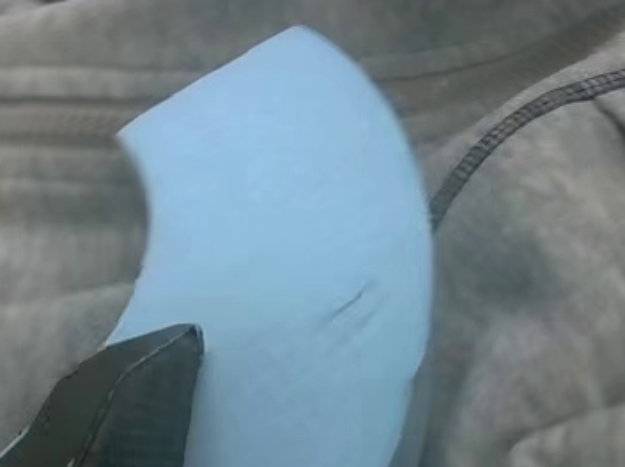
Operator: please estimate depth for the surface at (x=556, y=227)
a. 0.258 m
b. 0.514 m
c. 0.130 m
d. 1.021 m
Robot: c
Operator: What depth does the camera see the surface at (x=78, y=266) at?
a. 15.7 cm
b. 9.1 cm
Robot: a
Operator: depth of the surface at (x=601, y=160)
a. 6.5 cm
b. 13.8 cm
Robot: b
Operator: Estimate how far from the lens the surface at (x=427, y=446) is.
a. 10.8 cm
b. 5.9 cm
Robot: a
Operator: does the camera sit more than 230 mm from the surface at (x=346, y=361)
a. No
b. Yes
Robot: a
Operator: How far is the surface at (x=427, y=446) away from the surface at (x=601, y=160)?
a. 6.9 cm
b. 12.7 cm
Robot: a
